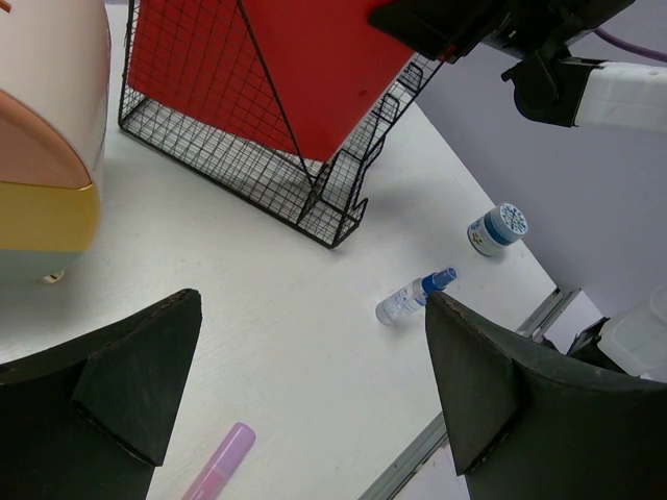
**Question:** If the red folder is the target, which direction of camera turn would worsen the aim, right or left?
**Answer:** Right.

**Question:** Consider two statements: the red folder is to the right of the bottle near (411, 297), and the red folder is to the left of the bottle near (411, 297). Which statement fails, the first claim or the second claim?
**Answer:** The first claim.

